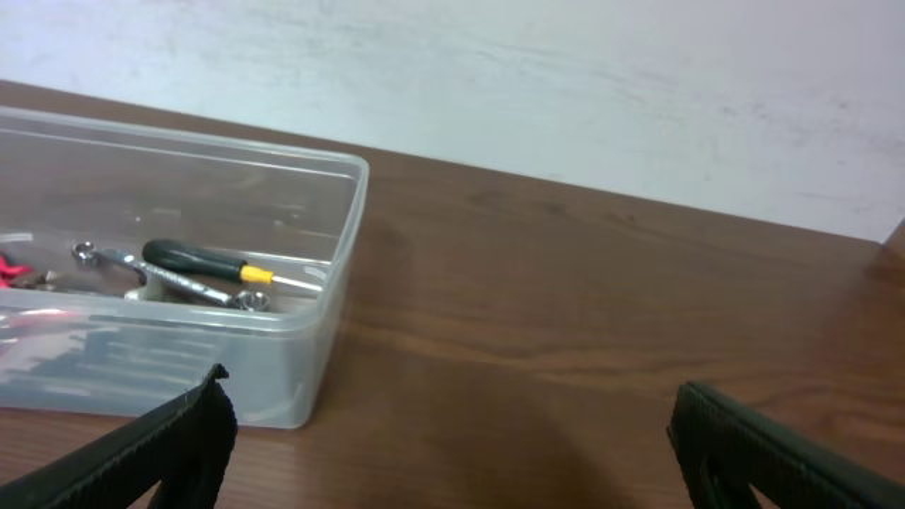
> What depth does the camera see the container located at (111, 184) at (cm)?
Maybe 36.6 centimetres.
> Is the container found on the right side of the jaws from the camera's view?
No
